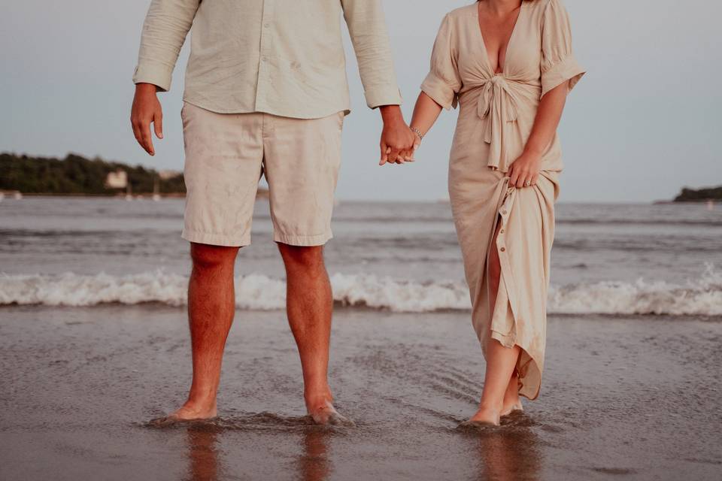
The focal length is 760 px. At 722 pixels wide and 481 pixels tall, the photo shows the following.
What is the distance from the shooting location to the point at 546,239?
3150mm

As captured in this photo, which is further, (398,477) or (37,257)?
(37,257)

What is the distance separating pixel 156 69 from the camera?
9.95 ft

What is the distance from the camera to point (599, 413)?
3322 mm

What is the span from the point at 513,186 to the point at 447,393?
115 centimetres

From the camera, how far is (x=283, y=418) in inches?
122

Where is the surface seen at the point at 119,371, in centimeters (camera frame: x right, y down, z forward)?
(-130, 70, 409)

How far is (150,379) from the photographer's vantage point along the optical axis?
155 inches

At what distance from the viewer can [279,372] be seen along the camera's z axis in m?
4.13

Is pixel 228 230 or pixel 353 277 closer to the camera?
pixel 228 230

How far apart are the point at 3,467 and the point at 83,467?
24 cm

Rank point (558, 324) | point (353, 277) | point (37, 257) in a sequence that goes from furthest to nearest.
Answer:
point (37, 257) > point (353, 277) > point (558, 324)

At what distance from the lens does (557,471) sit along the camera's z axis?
97.3 inches

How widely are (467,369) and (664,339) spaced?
6.05 feet

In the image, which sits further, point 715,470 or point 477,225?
point 477,225

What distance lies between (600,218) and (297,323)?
91.8 feet

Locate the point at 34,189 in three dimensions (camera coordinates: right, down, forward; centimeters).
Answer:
(-2245, -350, 5253)

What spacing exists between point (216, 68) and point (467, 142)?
43.3 inches

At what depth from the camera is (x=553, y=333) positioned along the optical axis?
221 inches

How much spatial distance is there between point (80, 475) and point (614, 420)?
211 centimetres

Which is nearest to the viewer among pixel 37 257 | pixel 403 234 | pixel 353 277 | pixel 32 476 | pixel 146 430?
pixel 32 476

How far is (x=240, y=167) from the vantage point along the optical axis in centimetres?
297

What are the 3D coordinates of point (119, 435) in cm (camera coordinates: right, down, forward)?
(-89, 72, 283)
